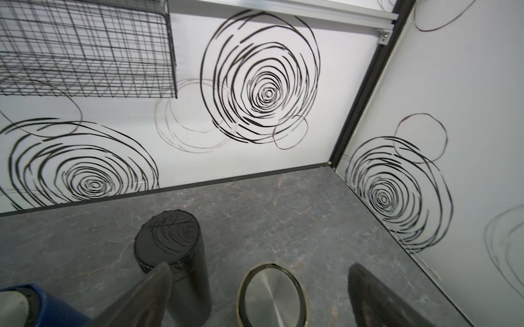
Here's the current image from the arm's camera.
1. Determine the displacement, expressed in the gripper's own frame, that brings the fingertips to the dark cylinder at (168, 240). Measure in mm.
93 millimeters to the left, 59 millimeters down and 71 millimeters forward.
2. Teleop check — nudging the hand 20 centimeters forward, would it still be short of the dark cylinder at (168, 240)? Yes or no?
No.
